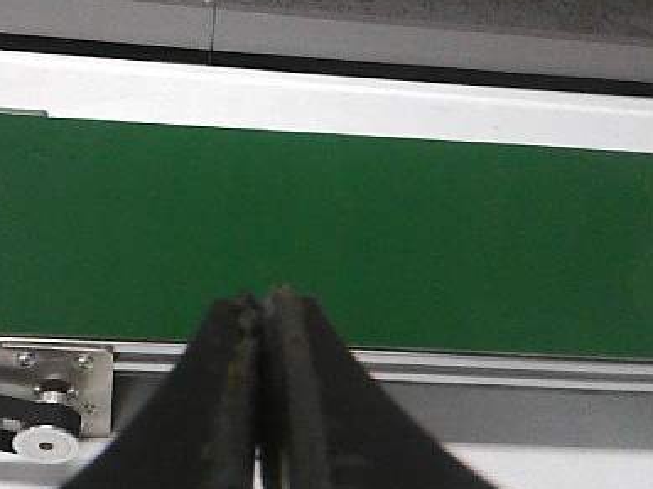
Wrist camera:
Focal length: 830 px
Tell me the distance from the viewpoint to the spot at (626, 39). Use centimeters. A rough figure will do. 63 cm.
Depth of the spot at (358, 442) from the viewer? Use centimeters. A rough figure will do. 8 cm.
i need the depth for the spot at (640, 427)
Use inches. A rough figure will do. 18 in.
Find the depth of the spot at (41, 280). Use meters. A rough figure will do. 0.37 m.
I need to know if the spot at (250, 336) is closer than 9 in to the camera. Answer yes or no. Yes.
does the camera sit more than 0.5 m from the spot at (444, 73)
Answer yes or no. Yes.
